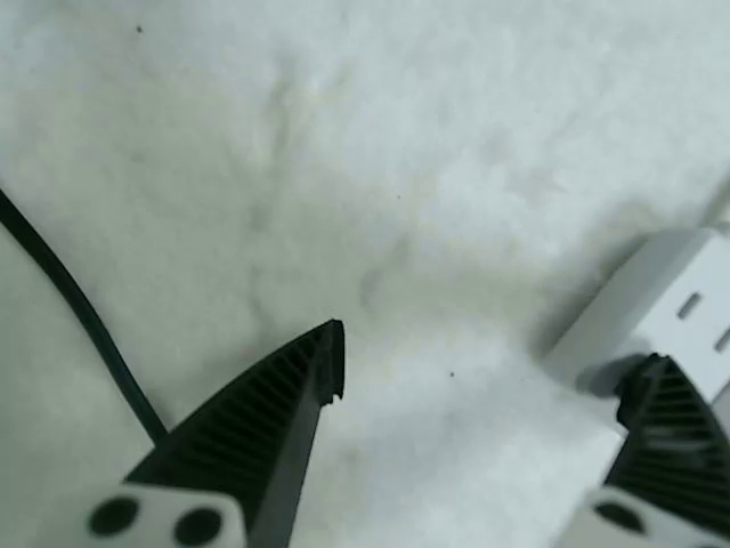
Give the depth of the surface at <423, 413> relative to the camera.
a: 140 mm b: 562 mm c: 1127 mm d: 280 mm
a

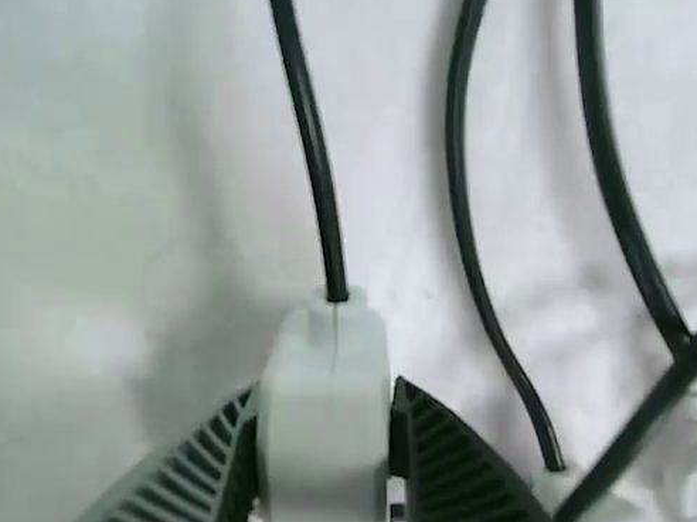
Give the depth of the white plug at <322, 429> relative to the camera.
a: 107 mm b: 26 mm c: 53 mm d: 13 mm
a

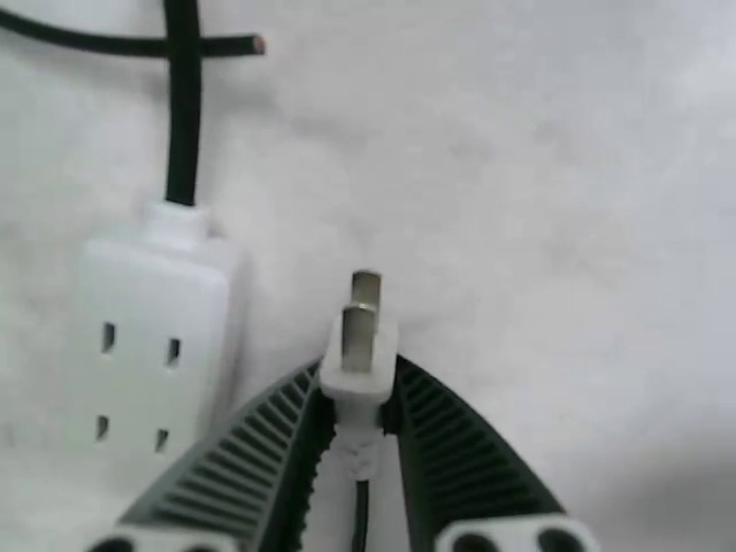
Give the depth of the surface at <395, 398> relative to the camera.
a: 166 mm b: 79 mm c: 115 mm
c

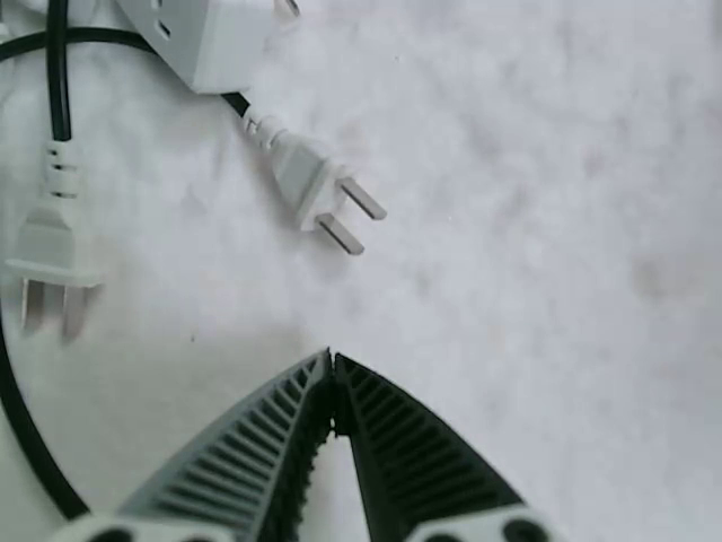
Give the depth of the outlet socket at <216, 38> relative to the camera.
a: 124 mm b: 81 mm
a

